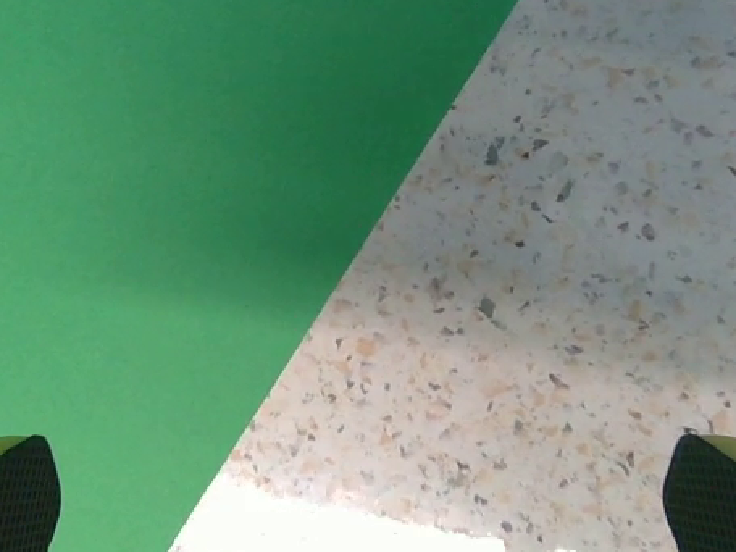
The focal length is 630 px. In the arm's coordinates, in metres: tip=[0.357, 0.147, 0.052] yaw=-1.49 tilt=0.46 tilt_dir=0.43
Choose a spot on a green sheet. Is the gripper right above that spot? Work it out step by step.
Green sheet: pixel (146, 75)
Where the gripper would land: (393, 387)
Error right in the picture ≈ -0.055 m
Error up in the picture ≈ 0.070 m
Picture right, in the arm's axes = (cos(yaw), sin(yaw)) = (cos(-1.49), sin(-1.49)) = (0.081, -0.997)
Picture up, in the arm's axes = (-sin(yaw), cos(yaw)) = (0.997, 0.081)
Move = error right × picture right + error up × picture up = -0.055 × (0.081, -0.997) + 0.070 × (0.997, 0.081) = (0.065, 0.061) m
Target = tip + move = (0.357, 0.147) + (0.065, 0.061) = (0.422, 0.208) m
Length of the move = √(0.065² + 0.061²) = 0.089 m
Lined up (within 0.02 m)? 0.089 ≥ 0.02, so no
